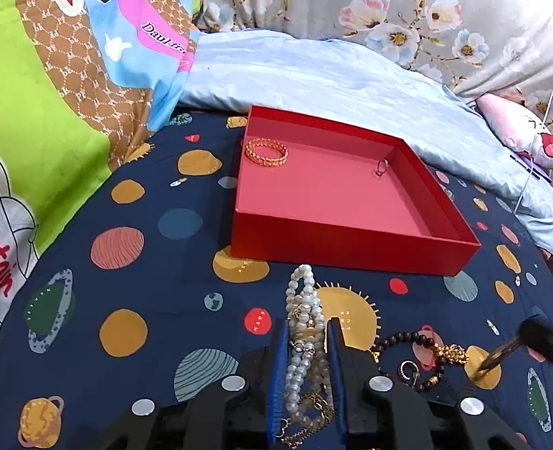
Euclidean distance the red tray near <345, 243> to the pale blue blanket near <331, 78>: 0.62 metres
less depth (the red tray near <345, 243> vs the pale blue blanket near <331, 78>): the red tray
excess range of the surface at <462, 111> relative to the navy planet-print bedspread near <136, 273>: 0.78 metres
